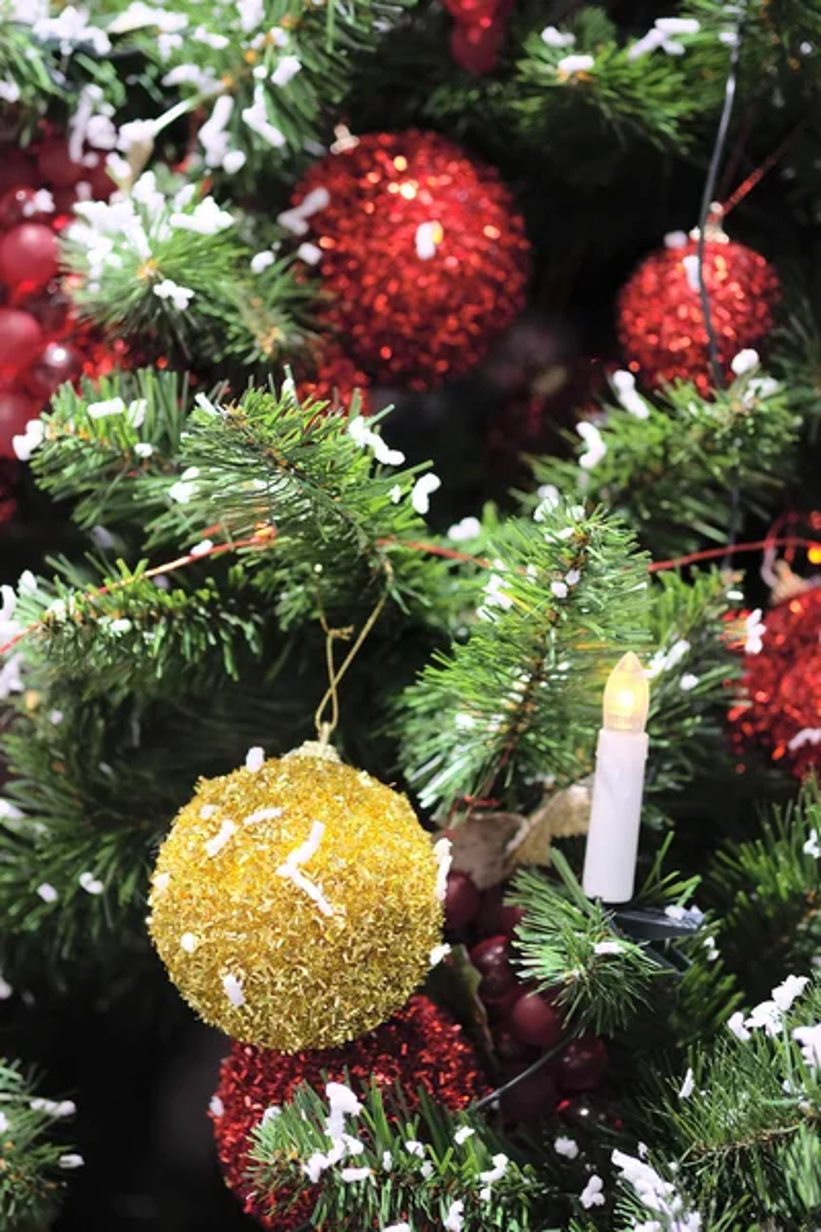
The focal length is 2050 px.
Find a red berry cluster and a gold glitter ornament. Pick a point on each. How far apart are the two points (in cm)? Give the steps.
Red berry cluster: pixel (520, 1009), depth ≈ 59.6 cm
Gold glitter ornament: pixel (296, 902), depth ≈ 54.3 cm
Gap in the image plane ≈ 7.3 cm
Depth gap = 59.6 - 54.3 = 5.3 cm
Distance = √(gap in the image plane² + depth gap²) = √(7.3² + 5.3²) = 9.0 cm
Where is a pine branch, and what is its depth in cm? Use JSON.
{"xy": [528, 662], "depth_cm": 57.2}
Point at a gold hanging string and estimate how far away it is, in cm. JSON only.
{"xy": [343, 666], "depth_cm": 60.7}
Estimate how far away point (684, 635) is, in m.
0.633
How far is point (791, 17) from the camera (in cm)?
64.2
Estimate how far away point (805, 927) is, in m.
0.622
